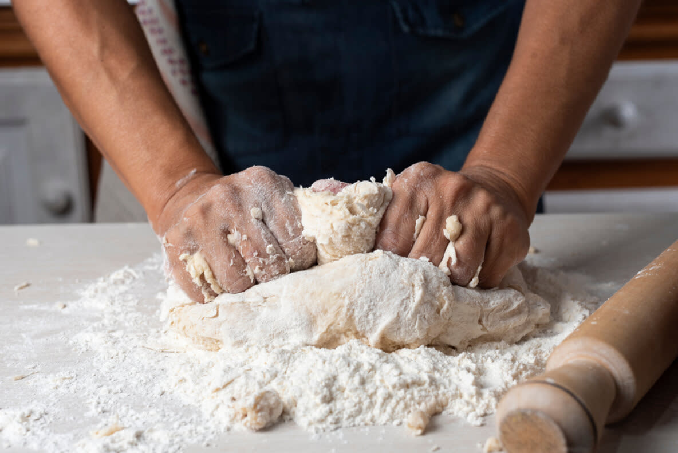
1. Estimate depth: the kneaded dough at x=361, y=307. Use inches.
Approximately 22.7 in.
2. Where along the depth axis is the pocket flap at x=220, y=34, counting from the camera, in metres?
Approximately 0.854 m.
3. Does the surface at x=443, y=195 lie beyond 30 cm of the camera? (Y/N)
Y.
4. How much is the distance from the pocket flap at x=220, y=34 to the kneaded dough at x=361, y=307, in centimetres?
Approximately 38.1 cm.
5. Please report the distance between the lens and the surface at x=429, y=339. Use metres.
Approximately 0.588 m.
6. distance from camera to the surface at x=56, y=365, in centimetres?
Approximately 59.3 cm.
